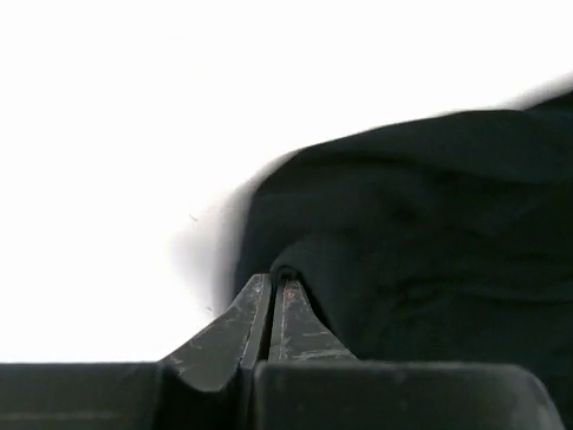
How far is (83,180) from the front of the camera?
1.112 ft

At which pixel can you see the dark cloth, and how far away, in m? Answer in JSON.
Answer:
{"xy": [490, 220], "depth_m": 0.318}

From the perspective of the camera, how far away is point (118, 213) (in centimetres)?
33.8

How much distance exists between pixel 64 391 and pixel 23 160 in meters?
0.356

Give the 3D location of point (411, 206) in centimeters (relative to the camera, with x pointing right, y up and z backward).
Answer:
(8.6, 0.6, -31.6)

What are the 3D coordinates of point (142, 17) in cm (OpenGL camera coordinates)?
(-10.6, 14.6, -34.8)

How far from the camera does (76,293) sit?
33.4 cm

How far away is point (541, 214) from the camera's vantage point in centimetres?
31.8

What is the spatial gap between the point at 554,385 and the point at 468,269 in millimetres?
111

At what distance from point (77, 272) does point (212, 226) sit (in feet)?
0.336

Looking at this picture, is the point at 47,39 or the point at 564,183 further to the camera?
the point at 47,39

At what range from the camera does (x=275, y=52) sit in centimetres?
35.0

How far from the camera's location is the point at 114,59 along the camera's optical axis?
34.5 cm

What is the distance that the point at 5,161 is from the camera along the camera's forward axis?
0.338m

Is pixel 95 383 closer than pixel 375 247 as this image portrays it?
Yes

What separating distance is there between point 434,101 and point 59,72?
0.278m

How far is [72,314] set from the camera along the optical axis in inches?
13.09

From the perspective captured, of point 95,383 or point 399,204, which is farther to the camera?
point 399,204
